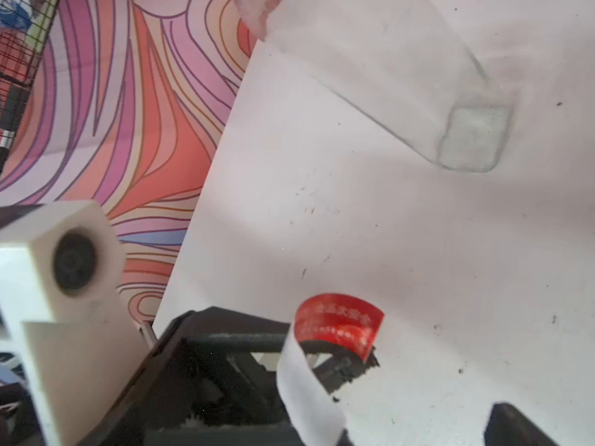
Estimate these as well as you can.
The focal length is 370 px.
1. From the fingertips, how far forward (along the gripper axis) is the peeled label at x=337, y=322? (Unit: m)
Approx. 0.053m.
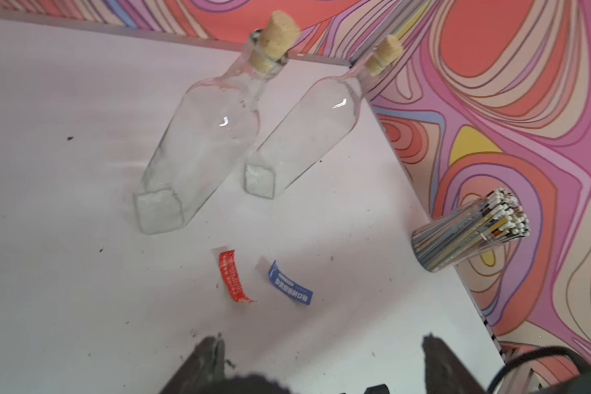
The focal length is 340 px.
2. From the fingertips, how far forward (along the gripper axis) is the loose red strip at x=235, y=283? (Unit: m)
Approx. 0.241m.
